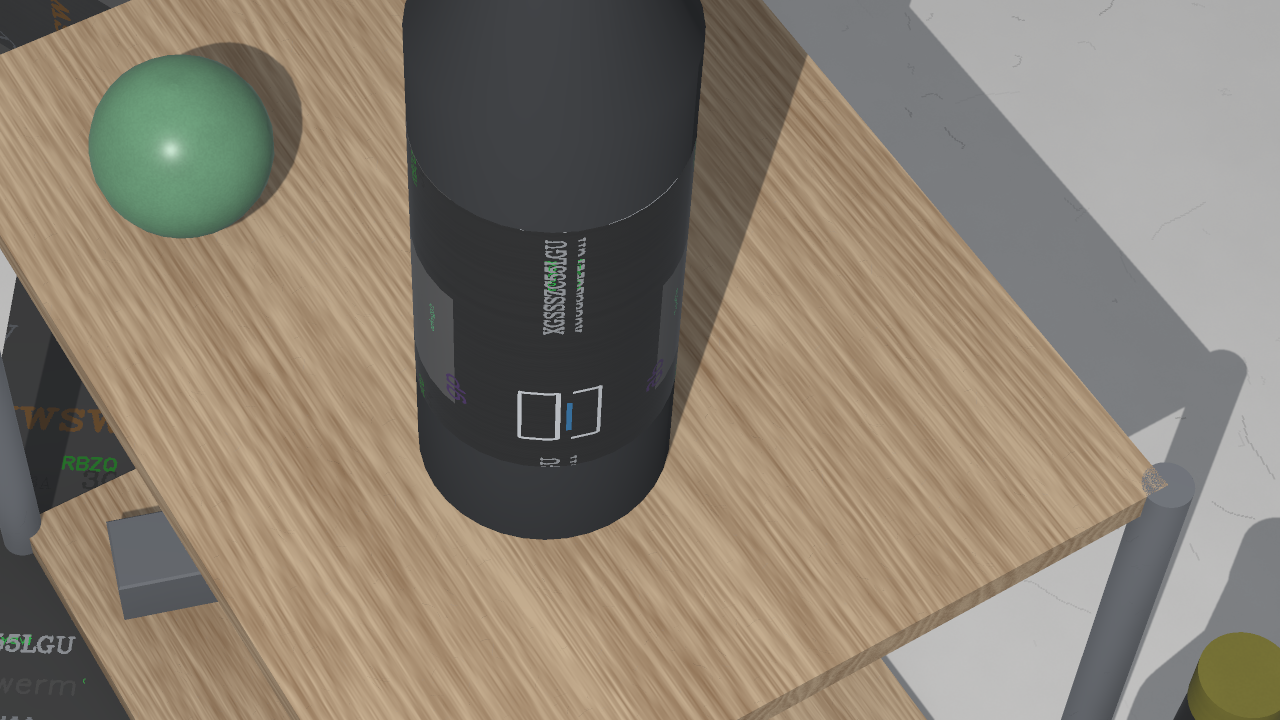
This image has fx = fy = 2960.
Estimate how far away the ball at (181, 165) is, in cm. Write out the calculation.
True size ≈ 5.6 cm
Endpoints: (181, 54), (181, 238)
Apparent size = 238 - 54 = 184 px
Distance from the camera = focal length · true size / apparent size = 2960 · 5.6 / 184 = 90.1 cm
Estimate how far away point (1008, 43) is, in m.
1.358
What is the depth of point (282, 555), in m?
0.865
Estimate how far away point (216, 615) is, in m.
1.158
